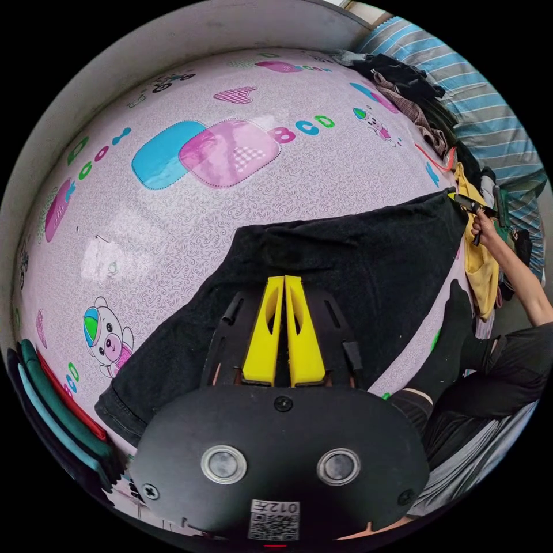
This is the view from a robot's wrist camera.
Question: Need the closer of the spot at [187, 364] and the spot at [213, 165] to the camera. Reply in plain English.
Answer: Weighing the spot at [187, 364] against the spot at [213, 165] for camera distance, the nearer is the spot at [187, 364].

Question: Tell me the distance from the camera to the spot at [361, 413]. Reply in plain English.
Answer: The depth of the spot at [361, 413] is 1.6 in.

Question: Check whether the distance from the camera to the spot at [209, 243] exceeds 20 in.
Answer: Nope.

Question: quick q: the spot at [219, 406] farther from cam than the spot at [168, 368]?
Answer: Nope.

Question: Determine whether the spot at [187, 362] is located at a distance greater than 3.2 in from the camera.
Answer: Yep.

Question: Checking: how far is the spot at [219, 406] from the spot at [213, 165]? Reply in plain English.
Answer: Measured point to point, the spot at [219, 406] and the spot at [213, 165] are 12.2 in apart.

